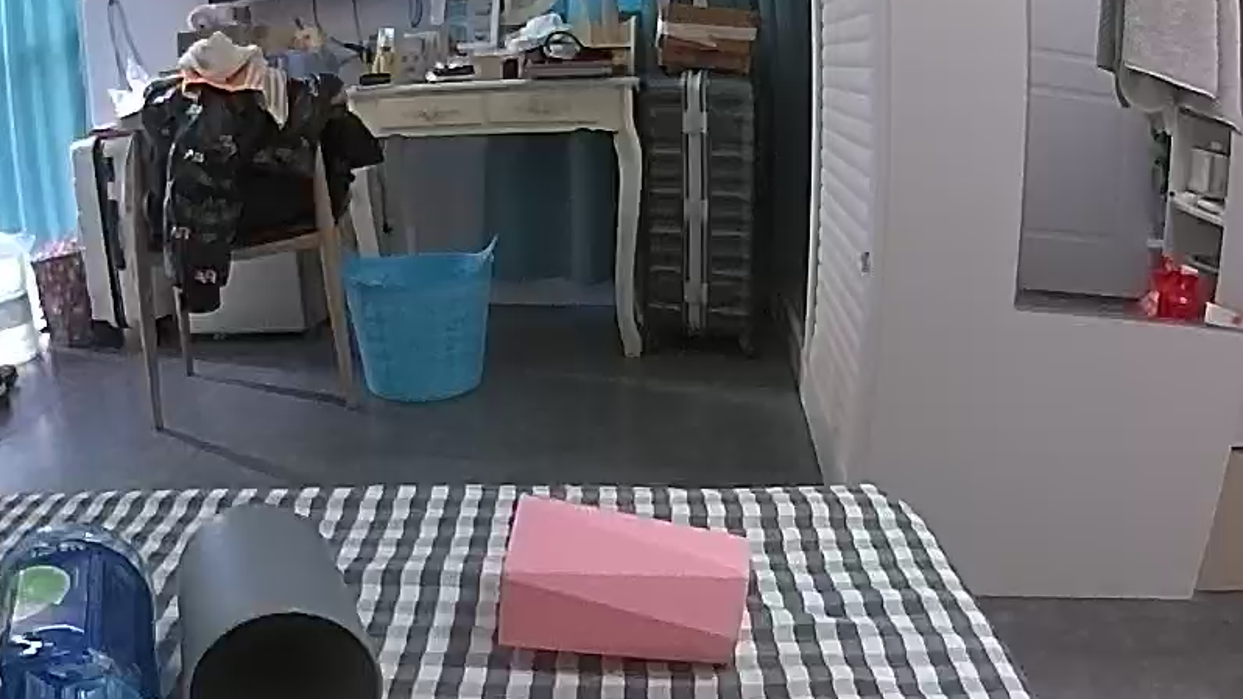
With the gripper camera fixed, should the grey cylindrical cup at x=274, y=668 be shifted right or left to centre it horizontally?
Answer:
Right
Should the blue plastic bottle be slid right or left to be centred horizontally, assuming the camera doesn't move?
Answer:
Right
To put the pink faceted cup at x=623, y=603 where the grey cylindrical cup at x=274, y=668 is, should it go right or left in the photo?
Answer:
Left
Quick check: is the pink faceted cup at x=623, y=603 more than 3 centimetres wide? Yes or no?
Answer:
Yes
